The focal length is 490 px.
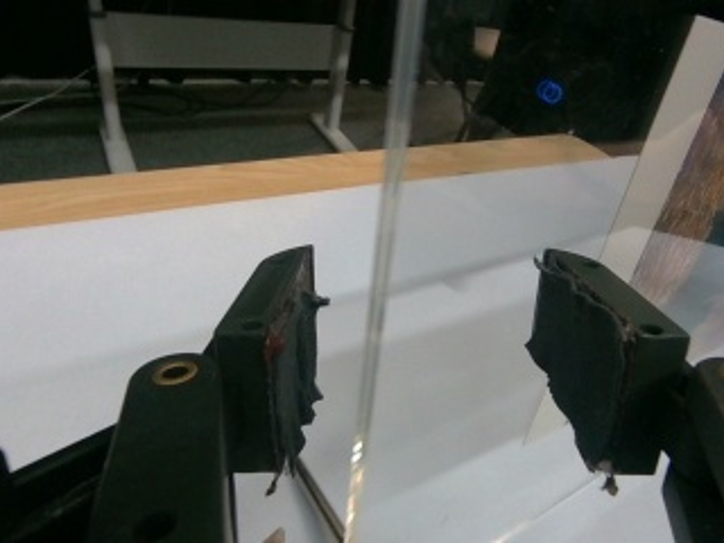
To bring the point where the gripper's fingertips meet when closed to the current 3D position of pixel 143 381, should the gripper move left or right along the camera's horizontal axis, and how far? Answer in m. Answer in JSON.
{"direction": "left", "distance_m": 0.045}

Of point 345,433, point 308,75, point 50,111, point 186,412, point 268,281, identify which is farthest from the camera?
point 308,75

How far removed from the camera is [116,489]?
0.171 feet

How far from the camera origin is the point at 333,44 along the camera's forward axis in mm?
1797

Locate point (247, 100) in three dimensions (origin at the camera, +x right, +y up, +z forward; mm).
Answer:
(-482, 724, 2101)

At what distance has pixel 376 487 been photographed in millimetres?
209

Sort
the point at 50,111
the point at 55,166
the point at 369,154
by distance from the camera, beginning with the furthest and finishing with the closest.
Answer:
the point at 50,111
the point at 55,166
the point at 369,154

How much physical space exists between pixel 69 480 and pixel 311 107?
2.237m

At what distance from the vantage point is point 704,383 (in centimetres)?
6.4

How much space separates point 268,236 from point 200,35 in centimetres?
151.0

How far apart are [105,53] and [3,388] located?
4.983 ft

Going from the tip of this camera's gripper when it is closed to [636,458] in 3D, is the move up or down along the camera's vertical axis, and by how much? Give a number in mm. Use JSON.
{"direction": "down", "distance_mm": 28}

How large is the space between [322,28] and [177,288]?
1702 millimetres

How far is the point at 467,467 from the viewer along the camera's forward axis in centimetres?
22.4

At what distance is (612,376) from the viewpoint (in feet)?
0.248

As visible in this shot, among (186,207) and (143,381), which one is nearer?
(143,381)

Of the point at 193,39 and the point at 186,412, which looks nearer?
the point at 186,412

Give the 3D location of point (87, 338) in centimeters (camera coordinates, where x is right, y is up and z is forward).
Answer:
(-13.5, -3.3, 24.7)

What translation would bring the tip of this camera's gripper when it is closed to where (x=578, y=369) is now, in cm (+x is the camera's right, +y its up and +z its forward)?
(2.4, -1.6, -2.4)

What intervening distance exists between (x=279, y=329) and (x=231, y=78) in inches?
89.34

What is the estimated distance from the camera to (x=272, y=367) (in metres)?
0.074

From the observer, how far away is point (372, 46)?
2.276m

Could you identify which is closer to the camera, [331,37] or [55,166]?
[55,166]

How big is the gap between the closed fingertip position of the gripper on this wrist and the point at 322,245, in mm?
232

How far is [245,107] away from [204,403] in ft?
7.055

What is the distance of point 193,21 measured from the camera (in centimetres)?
154.5

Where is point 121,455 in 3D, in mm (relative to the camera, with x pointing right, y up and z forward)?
(-27, -21, 56)
